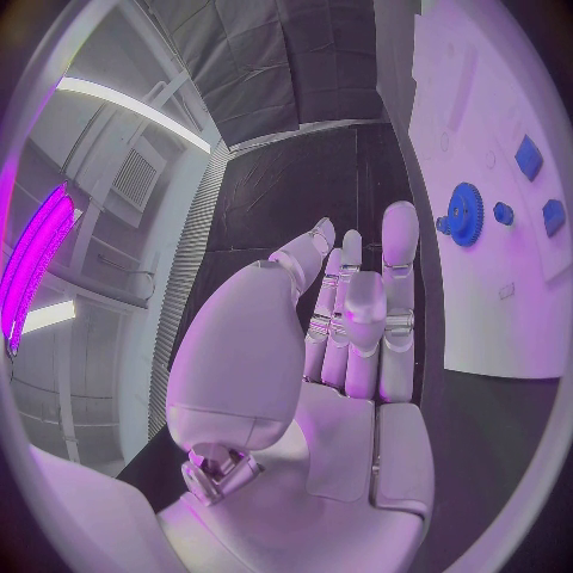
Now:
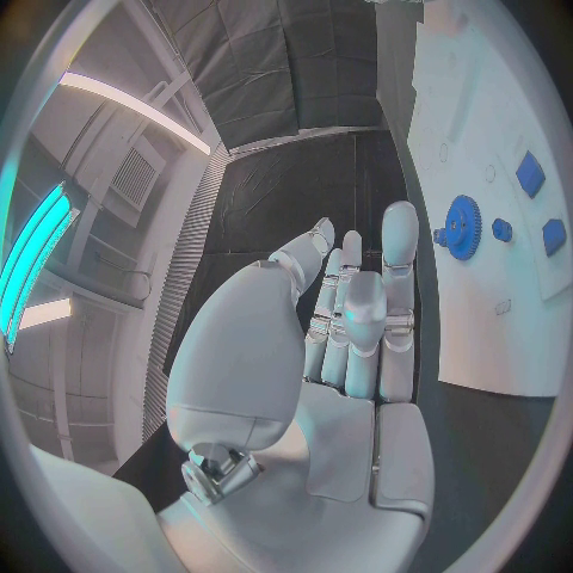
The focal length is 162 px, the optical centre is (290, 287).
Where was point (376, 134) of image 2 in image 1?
[377, 126]
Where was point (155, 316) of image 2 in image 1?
[159, 315]
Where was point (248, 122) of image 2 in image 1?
[248, 119]
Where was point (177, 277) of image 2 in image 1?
[180, 276]
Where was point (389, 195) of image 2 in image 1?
[391, 187]
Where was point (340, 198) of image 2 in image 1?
[342, 192]
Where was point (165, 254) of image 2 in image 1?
[168, 254]
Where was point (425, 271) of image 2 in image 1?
[429, 260]
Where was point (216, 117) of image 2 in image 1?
[216, 115]
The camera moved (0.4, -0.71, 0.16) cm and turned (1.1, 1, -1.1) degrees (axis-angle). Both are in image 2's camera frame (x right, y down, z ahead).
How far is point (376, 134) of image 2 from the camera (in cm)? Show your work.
Same point in image 1: (377, 126)
Lens distortion: too large to triangulate
Depth ≈ 84.5 cm
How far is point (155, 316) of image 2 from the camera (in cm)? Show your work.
Same point in image 1: (159, 315)
Lens distortion: too large to triangulate
Depth ≈ 117.1 cm
